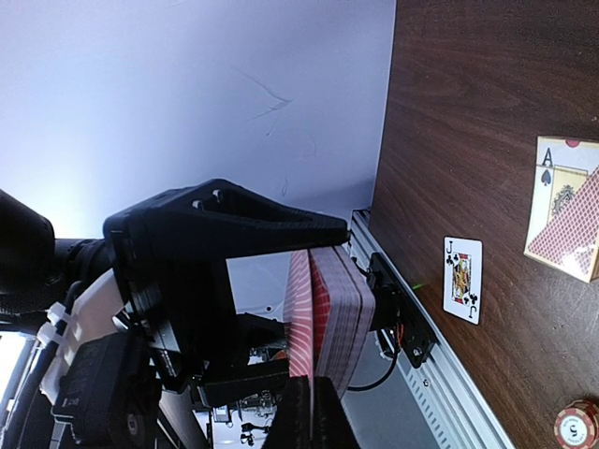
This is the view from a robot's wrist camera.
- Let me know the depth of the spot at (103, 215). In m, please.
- 0.527 m
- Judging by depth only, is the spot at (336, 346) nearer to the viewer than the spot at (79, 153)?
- Yes
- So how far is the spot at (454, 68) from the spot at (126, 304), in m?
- 0.357 m
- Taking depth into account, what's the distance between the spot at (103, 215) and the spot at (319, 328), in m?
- 0.583 m
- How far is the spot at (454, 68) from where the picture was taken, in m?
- 0.290 m
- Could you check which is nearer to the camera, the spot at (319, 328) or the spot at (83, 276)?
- The spot at (319, 328)
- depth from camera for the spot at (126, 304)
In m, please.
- 0.129 m
